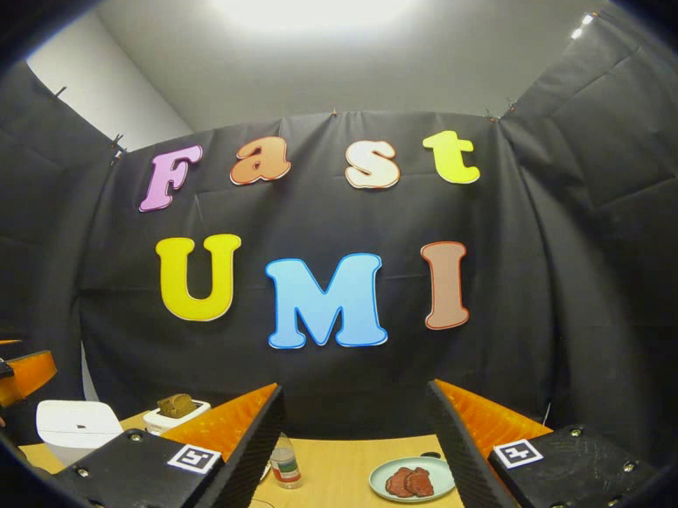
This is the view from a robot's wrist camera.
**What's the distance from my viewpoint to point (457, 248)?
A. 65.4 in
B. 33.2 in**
B

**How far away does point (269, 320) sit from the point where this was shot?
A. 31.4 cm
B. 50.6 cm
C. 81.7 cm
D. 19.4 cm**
C

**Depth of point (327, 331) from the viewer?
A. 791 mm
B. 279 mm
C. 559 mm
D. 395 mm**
A

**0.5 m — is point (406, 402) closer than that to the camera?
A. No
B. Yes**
A

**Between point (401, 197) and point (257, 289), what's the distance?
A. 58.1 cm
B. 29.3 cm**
A

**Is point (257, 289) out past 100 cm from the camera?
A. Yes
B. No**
B

